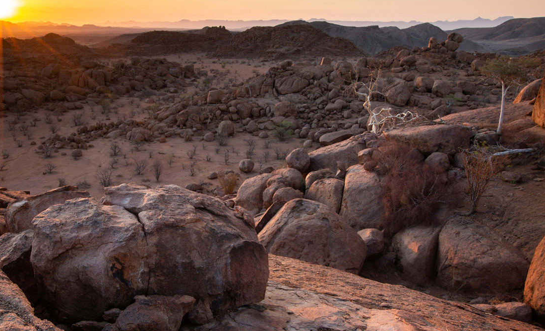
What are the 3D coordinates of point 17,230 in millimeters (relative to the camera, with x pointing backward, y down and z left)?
(-3562, 668, 2667)

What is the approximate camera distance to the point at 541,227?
550 centimetres

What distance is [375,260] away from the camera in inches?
234

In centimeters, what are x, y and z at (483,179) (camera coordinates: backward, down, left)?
(-595, 23, -317)

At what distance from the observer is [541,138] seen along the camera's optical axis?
7.14 meters

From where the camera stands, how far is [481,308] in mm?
4394

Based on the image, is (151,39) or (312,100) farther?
(151,39)

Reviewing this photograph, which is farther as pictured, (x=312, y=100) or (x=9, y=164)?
(x=312, y=100)

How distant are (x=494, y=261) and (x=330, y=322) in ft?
10.8

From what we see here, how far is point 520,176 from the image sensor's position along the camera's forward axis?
6.45 m

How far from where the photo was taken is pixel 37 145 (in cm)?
1169

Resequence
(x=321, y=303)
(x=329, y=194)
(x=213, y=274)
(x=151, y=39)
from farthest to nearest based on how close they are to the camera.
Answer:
(x=151, y=39)
(x=329, y=194)
(x=321, y=303)
(x=213, y=274)

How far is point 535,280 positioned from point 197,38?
138ft

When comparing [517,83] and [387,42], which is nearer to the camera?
[517,83]

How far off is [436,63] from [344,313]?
18545 mm

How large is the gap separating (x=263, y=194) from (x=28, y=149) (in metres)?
8.76

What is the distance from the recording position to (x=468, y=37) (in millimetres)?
83671

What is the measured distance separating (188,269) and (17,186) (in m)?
8.20

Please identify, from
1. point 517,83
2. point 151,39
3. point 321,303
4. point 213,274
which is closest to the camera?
point 213,274

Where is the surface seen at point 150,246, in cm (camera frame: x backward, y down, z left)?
(-255, 58, 89)

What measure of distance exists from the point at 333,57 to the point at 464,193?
89.8ft

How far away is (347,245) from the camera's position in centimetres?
526

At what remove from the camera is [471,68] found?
18306 millimetres
